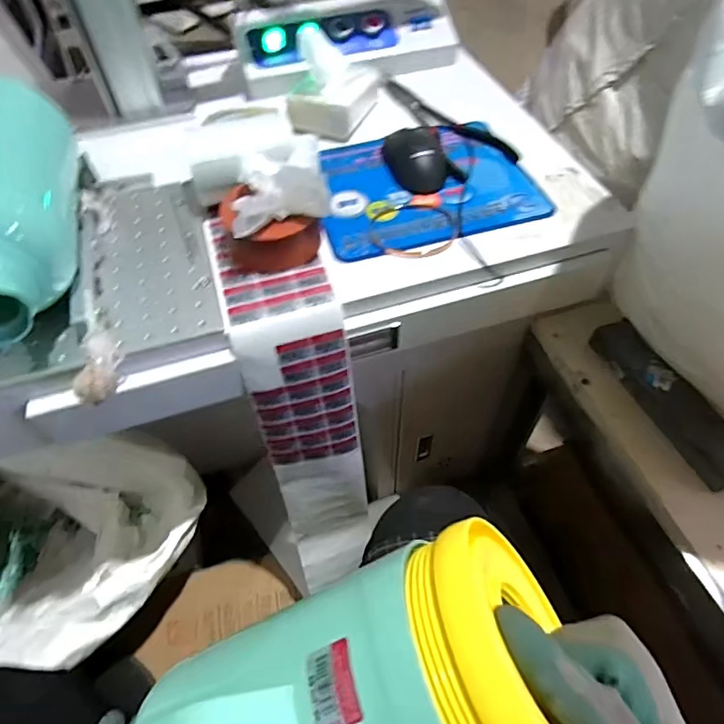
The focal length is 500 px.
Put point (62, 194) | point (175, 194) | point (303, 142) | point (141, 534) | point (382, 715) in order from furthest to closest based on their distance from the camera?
point (141, 534) → point (175, 194) → point (303, 142) → point (62, 194) → point (382, 715)

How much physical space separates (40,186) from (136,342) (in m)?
0.158

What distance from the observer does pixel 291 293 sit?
0.500 meters

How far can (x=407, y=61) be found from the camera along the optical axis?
29.39 inches

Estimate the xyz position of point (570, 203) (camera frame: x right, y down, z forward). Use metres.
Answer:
(0.236, -0.179, 0.570)

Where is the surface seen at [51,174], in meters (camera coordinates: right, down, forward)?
(-0.284, -0.171, 0.460)

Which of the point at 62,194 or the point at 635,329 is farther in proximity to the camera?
the point at 635,329

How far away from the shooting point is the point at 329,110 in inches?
25.02

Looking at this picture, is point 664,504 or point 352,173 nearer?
point 664,504

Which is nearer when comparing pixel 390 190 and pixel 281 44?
pixel 390 190

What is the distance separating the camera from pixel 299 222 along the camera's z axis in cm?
50.0

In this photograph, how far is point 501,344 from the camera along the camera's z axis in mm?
663

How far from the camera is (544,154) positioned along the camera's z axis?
635mm

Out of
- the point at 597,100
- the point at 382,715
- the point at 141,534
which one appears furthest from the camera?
the point at 141,534

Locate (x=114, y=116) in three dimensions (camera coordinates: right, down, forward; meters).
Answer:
(-0.336, -0.332, 0.682)

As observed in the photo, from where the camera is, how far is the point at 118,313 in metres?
0.477

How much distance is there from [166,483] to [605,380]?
0.752m

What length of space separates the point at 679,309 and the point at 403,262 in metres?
0.262

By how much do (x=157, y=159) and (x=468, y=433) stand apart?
23.75 inches

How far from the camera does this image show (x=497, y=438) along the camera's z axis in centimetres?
85.0

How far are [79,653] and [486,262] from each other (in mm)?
688

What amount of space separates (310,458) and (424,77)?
575 millimetres

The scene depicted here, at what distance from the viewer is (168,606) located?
85.0cm
